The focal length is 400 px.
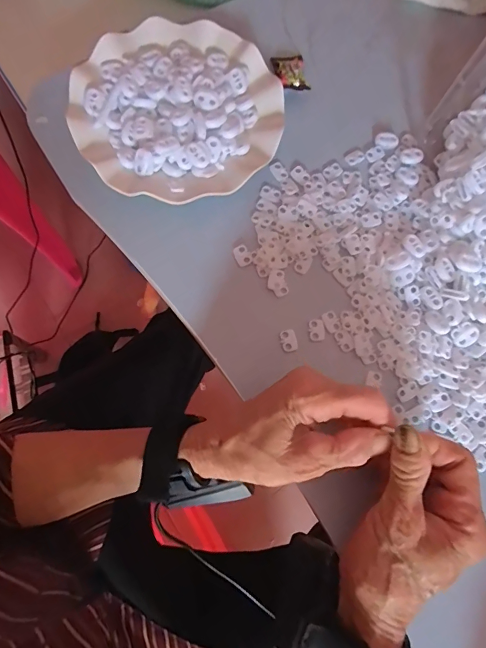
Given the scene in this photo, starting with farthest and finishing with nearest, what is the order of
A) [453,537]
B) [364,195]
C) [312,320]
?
[364,195]
[312,320]
[453,537]

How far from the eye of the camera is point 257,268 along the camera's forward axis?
345mm

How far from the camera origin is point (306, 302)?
34.0 centimetres

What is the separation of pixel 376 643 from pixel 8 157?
60.17 inches

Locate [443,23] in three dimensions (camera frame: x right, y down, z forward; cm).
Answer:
(21.5, -32.2, 43.3)

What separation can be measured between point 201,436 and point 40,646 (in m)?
0.18

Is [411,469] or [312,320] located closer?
[411,469]

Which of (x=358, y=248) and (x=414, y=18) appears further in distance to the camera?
(x=414, y=18)

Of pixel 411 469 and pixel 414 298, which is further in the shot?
pixel 414 298

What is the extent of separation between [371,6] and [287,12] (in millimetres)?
91

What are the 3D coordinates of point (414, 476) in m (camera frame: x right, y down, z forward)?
(0.099, 0.088, 0.235)

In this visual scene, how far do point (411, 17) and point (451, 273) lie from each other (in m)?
0.30

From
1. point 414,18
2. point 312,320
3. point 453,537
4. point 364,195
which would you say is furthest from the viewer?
point 414,18

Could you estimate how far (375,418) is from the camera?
252 mm

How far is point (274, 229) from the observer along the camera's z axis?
35.3 cm

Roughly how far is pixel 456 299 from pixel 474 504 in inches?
6.52

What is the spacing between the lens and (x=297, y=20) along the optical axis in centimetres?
42.9

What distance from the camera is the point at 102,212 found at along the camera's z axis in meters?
0.37

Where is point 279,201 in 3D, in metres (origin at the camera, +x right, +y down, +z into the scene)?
(0.033, -0.110, 0.363)

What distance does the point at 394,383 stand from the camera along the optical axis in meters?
0.32

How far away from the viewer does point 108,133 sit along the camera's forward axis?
34.9cm

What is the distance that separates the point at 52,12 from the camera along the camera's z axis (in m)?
0.57

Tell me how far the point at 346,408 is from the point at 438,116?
292mm
